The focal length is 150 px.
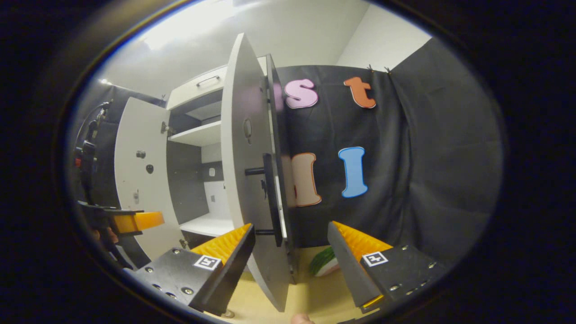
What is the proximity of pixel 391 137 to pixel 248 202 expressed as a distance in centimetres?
90.9

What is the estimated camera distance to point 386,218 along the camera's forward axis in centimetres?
72.7

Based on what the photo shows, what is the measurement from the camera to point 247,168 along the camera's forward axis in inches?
7.83

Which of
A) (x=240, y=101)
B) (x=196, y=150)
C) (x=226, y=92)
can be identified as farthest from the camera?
(x=196, y=150)

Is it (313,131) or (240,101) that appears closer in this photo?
(240,101)

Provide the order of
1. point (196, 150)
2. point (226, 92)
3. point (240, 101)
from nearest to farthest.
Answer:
1. point (226, 92)
2. point (240, 101)
3. point (196, 150)

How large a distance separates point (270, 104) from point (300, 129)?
374 millimetres

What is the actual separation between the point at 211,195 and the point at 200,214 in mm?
142

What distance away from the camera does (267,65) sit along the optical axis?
405 mm

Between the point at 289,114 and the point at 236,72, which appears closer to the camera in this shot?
the point at 236,72

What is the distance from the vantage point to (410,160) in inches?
27.59

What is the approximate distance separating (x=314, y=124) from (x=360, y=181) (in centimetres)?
43.9

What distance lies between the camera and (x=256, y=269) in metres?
0.164

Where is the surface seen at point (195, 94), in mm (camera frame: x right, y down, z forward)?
(-378, -324, 431)

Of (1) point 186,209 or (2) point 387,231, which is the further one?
(2) point 387,231

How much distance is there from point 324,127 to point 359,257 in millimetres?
750

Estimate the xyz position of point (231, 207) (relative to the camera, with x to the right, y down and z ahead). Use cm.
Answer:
(-7.0, 5.8, 15.8)

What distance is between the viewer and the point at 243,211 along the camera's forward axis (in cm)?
16.5

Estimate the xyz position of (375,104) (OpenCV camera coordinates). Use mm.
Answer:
(550, -442, 729)

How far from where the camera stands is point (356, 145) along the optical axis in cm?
73.7

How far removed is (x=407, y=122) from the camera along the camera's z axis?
27.29 inches

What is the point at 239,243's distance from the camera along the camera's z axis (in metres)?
0.105

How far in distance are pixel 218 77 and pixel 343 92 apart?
695 mm
